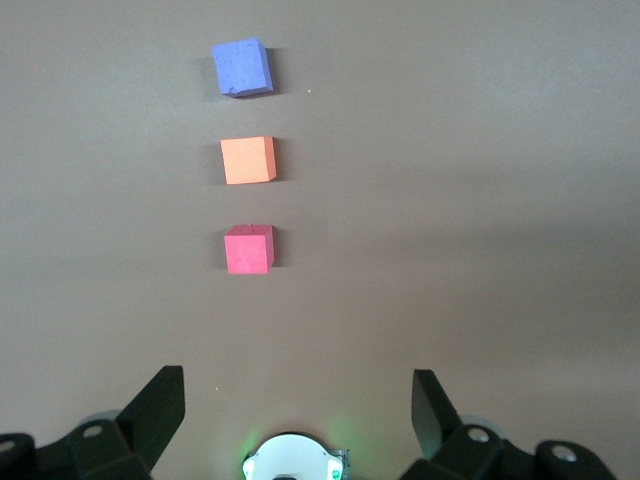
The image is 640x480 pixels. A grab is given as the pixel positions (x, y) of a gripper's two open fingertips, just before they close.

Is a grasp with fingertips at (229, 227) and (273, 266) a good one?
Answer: Yes

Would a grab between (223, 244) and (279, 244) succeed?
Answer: Yes

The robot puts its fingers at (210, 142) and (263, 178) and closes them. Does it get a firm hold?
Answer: No

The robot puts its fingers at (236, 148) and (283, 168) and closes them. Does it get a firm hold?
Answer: No

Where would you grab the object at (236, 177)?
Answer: [[249, 130], [256, 187]]

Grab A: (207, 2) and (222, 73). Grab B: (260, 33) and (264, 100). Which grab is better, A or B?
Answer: B

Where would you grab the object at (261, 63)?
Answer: [[215, 75], [275, 65]]

